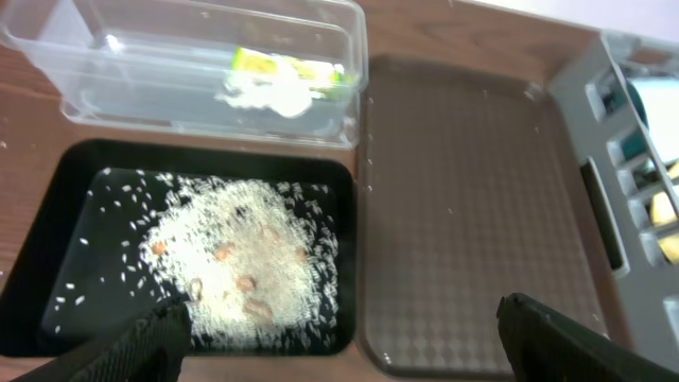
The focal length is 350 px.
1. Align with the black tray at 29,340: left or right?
left
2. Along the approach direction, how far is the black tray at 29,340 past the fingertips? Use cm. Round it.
around 12 centimeters
